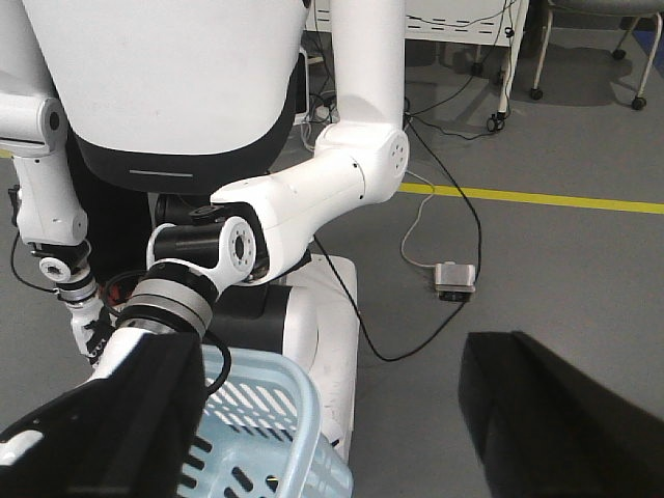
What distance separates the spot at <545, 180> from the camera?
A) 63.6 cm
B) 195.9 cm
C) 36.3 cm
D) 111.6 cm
B) 195.9 cm
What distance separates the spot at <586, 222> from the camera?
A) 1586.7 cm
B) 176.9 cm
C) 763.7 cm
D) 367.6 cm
B) 176.9 cm
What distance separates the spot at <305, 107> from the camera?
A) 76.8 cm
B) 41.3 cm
A) 76.8 cm
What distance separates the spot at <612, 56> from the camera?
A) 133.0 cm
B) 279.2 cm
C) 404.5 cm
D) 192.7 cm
B) 279.2 cm
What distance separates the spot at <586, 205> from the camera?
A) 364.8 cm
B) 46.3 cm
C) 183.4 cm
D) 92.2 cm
C) 183.4 cm
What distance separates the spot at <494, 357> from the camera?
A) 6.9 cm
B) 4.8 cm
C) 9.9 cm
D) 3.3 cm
C) 9.9 cm
